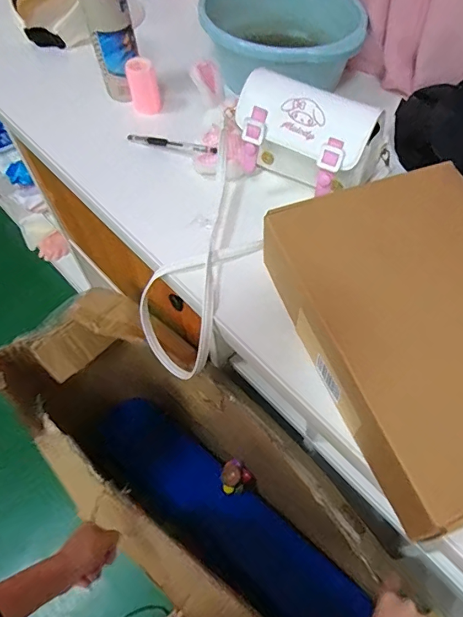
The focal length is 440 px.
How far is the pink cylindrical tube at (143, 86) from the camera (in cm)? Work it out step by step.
Opposite edges: (137, 56), (151, 116)
True size ≈ 9.9 cm
Size in the image = √((151 − 137)² + (116 − 56)²) = 62 px
Distance = focal length × true size ÷ size in the image = 440 × 9.9 ÷ 62 = 70.3 cm
